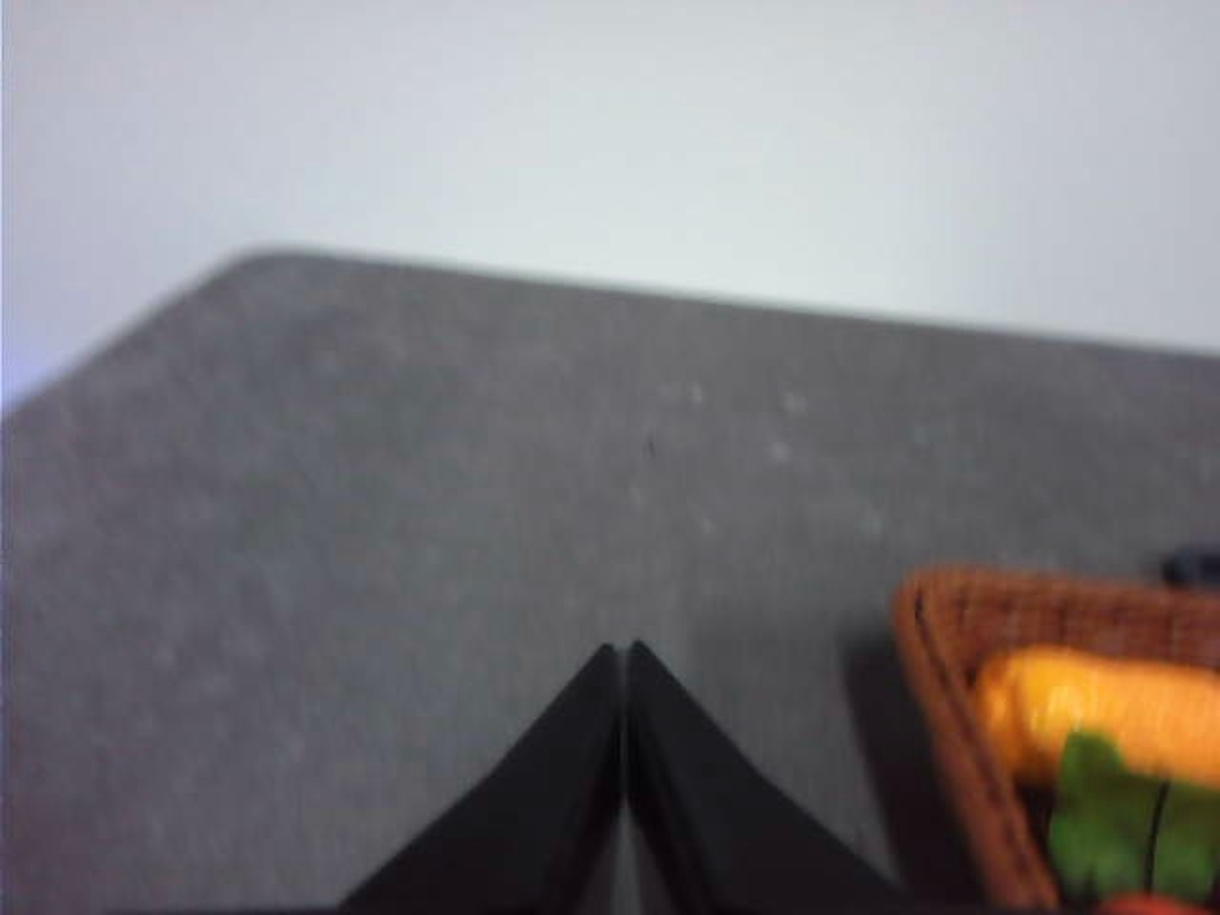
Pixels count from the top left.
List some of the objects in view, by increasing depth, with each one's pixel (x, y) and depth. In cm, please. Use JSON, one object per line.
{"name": "green pepper", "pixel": [1114, 830], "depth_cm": 23.6}
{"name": "yellow corn", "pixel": [1163, 719], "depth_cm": 27.3}
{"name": "brown basket", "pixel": [948, 622], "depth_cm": 31.3}

